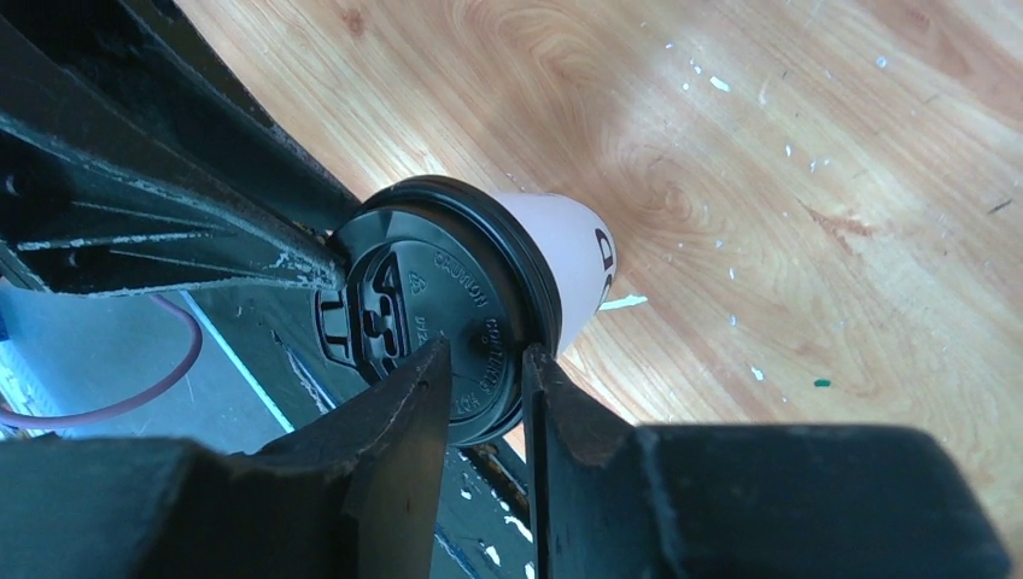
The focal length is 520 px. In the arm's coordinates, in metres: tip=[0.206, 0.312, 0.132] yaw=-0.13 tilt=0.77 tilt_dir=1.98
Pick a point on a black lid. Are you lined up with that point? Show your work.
Black lid: pixel (449, 274)
Spot straight below the gripper: (485, 349)
Error right in the picture ≈ -0.009 m
Error up in the picture ≈ 0.022 m
Picture right, in the arm's axes = (cos(yaw), sin(yaw)) = (cos(-0.13), sin(-0.13)) = (0.992, -0.130)
Picture up, in the arm's axes = (-sin(yaw), cos(yaw)) = (0.130, 0.992)
Move = error right × picture right + error up × picture up = -0.009 × (0.992, -0.130) + 0.022 × (0.130, 0.992) = (-0.006, 0.023) m
Target = tip + move = (0.206, 0.312) + (-0.006, 0.023) = (0.200, 0.335) m
Distance to move = √((-0.006)² + 0.023²) = 0.024 m
Lined up (within 0.02 m)? 0.024 ≥ 0.02, so no
